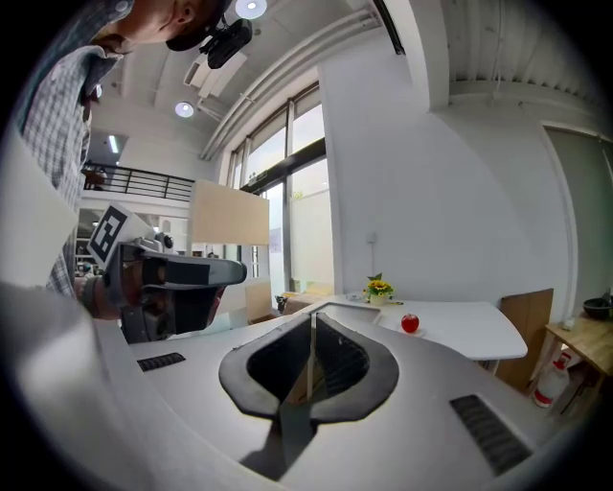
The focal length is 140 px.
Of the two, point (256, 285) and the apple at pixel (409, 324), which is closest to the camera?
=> the apple at pixel (409, 324)
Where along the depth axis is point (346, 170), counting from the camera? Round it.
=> 1.3 m
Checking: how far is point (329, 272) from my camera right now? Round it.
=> 1.7 m
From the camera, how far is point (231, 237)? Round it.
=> 1.5 m
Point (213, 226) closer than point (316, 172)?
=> yes
